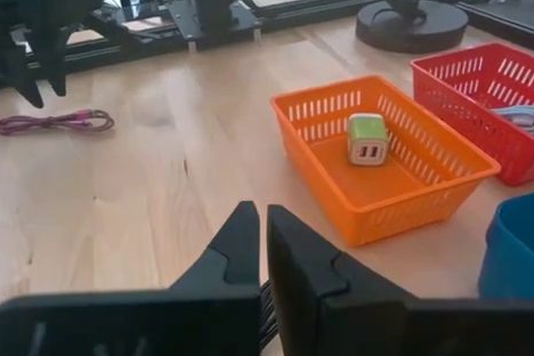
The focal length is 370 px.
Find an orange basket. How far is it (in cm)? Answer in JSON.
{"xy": [315, 111], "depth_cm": 35.2}
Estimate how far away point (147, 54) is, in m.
0.575
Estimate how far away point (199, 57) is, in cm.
55.9
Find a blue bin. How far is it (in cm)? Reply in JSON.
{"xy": [528, 223], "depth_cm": 22.5}
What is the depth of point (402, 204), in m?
0.237
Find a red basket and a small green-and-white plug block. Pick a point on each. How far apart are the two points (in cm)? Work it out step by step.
Red basket: at (472, 80), depth ≈ 40.3 cm
Small green-and-white plug block: at (366, 123), depth ≈ 33.2 cm
Gap across the image ≈ 15.2 cm
Depth gap = 40.3 - 33.2 = 7.1 cm
Distance = √(gap across the image² + depth gap²) = √(15.2² + 7.1²) = 16.8 cm
